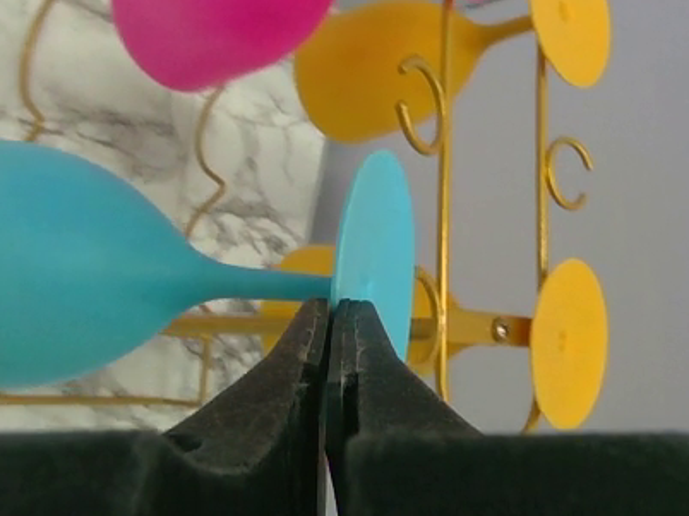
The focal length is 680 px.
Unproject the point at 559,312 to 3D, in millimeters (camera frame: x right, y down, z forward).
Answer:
(94, 24, 294)

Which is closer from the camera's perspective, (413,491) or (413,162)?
(413,491)

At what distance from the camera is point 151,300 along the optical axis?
0.19 metres

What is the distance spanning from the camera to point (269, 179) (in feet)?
2.08

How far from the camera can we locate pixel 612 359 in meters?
0.50

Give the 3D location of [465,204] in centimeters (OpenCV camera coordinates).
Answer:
(11.2, -5.0, 62.2)

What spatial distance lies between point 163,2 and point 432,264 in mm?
385

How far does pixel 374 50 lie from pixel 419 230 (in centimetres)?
29.8

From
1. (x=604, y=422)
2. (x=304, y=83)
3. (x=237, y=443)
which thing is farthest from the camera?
(x=604, y=422)

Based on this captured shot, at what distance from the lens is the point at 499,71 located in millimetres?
641

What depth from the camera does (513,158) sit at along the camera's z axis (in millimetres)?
603

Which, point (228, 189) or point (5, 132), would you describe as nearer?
point (5, 132)

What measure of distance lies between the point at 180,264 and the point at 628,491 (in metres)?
0.17

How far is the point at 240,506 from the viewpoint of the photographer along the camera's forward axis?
47 millimetres

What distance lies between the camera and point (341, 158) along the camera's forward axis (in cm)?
72.5

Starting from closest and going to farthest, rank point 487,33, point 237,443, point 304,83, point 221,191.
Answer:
point 237,443 < point 487,33 < point 304,83 < point 221,191

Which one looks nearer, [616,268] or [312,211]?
[616,268]

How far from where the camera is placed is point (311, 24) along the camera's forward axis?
1.012ft

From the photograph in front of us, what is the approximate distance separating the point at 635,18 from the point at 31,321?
1.815 ft

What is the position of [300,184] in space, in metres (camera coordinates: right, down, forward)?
(-0.043, -0.073, 0.665)

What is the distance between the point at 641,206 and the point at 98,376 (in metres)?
0.43

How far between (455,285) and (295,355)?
50.9 centimetres

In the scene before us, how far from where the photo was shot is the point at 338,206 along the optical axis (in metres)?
0.72
